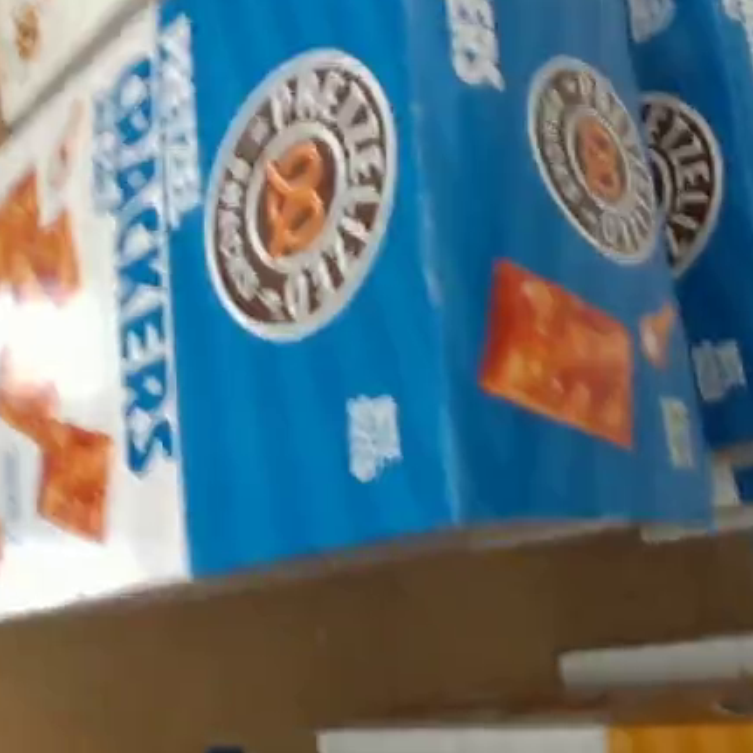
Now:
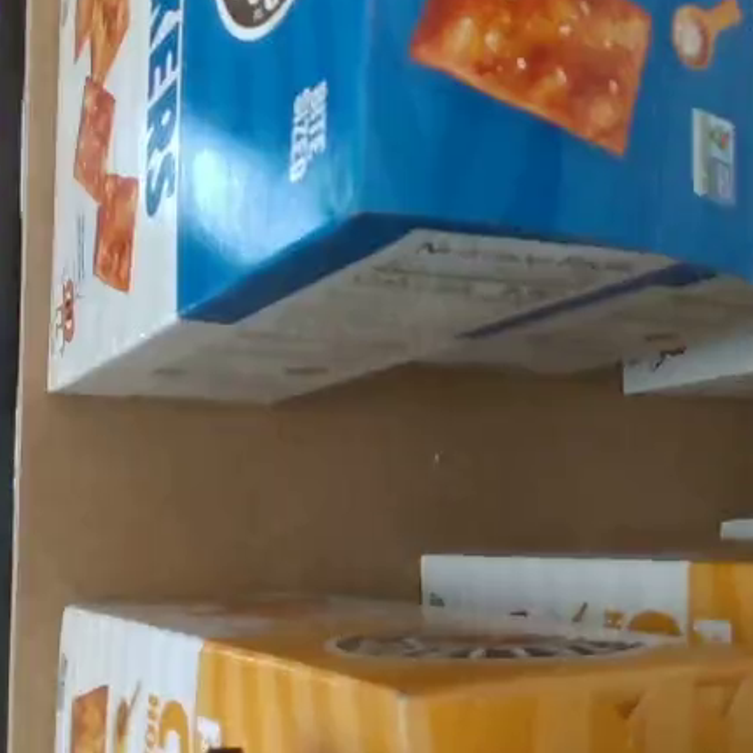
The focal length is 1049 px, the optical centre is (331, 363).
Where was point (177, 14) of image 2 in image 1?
[160, 294]
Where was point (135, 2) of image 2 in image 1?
[88, 267]
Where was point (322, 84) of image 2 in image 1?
[386, 399]
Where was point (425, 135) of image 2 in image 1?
[498, 451]
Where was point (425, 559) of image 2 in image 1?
[327, 737]
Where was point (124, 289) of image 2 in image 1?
[97, 539]
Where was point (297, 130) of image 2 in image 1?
[357, 433]
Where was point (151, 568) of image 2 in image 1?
out of view
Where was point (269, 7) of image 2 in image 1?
[295, 315]
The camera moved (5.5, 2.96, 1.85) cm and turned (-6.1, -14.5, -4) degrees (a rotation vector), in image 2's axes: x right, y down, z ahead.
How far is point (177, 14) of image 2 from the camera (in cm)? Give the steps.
In image 1: (160, 294)
Lens distortion: small
Without the rotation = (160, 294) rotated by (6.1, 14.5, 4) degrees = (436, 179)
Shift in x = 436 - 177 = 259 px
Pixels from centre = 436 - 331 = 105 px
Depth = (focal length × move right - pixels from centre × move ahead) / shift = (1049 × 5.5 - 105 × 1.85) / 259 = (5769.5 - 194.25) / 259 = 5575.25 / 259 = 21.5 cm
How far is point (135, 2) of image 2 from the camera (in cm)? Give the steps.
In image 1: (88, 267)
Lens distortion: small
Without the rotation = (88, 267) rotated by (6.1, 14.5, 4) degrees = (367, 149)
Shift in x = 367 - 135 = 232 px
Pixels from centre = 367 - 331 = 36 px
Depth = (focal length × move right - pixels from centre × move ahead) / shift = (1049 × 5.5 - 36 × 1.85) / 232 = (5769.5 - 66.6) / 232 = 5702.9 / 232 = 24.6 cm
